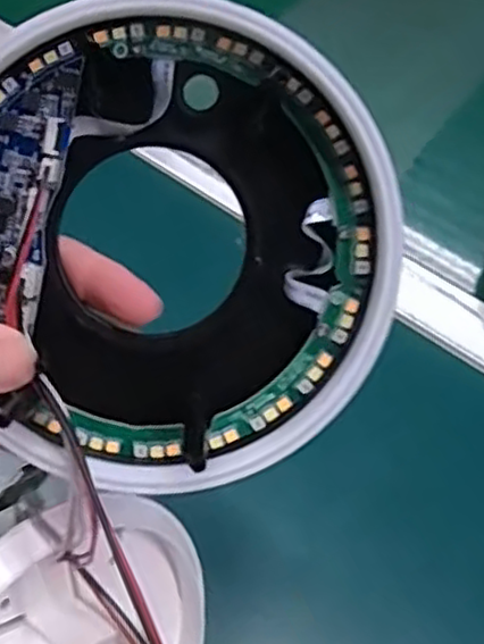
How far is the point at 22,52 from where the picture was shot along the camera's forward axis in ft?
0.65

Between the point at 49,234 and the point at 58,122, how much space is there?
0.03 m

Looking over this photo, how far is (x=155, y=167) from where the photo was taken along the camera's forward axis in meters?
0.47

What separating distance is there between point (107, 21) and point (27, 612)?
18.1 cm

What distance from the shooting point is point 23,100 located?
207 mm

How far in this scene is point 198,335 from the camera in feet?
0.76

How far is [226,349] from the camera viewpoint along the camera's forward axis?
0.753 ft

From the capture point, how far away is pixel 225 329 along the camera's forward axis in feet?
0.76

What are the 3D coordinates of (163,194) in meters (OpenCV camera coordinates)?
(-0.050, -0.081, 0.484)

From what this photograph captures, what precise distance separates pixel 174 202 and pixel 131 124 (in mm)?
271

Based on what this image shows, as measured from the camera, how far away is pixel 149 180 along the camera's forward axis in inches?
18.76

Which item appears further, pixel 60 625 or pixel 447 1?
pixel 447 1

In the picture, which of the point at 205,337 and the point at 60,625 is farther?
the point at 60,625

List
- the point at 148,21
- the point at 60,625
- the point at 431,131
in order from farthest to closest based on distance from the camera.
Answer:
the point at 431,131 > the point at 60,625 > the point at 148,21

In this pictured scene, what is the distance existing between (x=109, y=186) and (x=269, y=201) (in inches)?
10.62

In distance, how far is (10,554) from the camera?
8.99 inches

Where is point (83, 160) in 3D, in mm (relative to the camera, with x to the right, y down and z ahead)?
(-46, -47, 219)

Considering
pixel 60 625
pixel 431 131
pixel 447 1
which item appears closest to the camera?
pixel 60 625

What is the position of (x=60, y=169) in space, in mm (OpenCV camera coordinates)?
(-51, -43, 211)

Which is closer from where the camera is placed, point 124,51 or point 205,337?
point 124,51

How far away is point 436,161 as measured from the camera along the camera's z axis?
52.4 centimetres

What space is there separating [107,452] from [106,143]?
0.09 meters

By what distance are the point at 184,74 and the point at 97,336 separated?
8.2 centimetres
